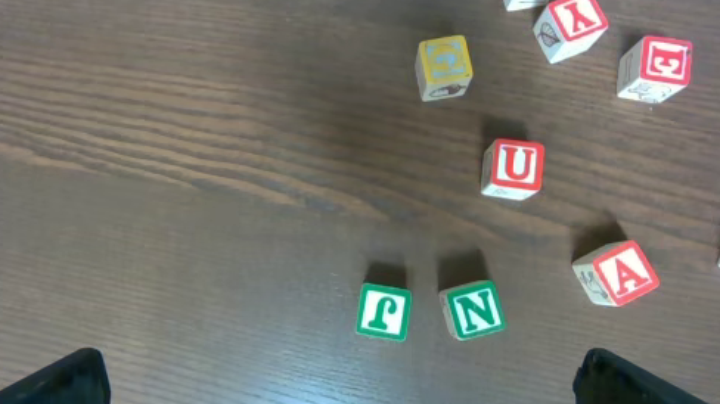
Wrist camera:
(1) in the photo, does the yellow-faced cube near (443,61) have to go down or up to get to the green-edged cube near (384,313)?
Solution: down
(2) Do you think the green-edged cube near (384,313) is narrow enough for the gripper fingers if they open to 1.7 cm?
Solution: no
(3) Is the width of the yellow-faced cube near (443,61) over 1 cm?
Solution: yes
